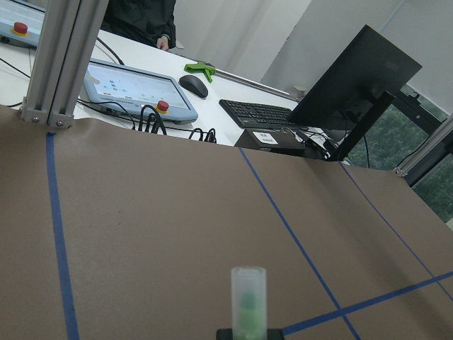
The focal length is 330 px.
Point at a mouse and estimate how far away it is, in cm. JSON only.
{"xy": [189, 81], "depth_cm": 110.9}
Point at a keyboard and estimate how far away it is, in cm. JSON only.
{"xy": [248, 115], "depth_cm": 117.4}
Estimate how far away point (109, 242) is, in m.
0.407
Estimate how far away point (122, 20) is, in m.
1.488
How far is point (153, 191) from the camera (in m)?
0.513
